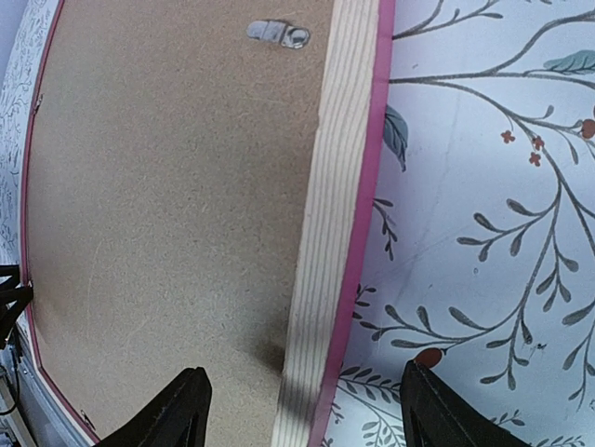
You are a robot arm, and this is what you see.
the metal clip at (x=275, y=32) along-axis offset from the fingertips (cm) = 6.6
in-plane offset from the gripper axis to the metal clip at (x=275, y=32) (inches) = left 0.4 and up 4.2
